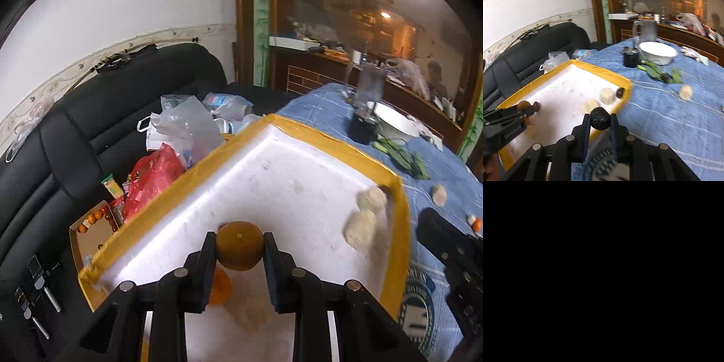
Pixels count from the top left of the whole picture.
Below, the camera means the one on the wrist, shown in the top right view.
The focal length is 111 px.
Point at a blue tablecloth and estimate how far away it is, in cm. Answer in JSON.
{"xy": [681, 124], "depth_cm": 18.4}
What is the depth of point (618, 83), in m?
0.278
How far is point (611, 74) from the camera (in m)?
0.285
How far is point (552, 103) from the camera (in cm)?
26.8
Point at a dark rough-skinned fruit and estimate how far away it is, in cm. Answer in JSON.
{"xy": [600, 118], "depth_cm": 11.0}
